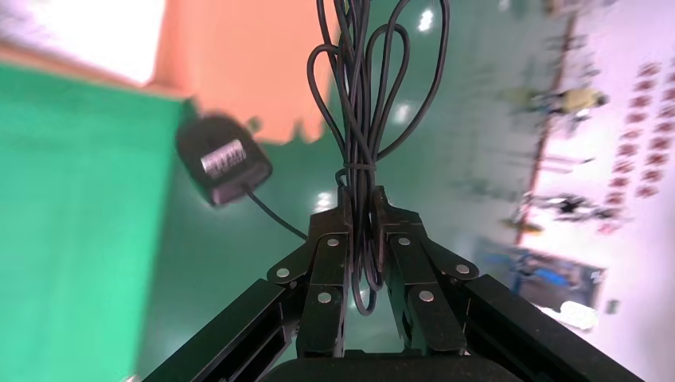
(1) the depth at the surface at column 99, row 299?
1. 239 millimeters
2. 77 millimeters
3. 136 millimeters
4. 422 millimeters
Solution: 4
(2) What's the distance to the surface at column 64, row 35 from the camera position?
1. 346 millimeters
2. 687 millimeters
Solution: 1
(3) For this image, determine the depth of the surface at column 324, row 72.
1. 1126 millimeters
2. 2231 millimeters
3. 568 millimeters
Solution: 3
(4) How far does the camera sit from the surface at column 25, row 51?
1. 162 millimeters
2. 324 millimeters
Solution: 2
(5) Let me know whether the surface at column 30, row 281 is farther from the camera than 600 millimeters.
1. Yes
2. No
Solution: 2
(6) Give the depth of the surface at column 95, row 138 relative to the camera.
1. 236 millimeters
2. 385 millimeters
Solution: 2
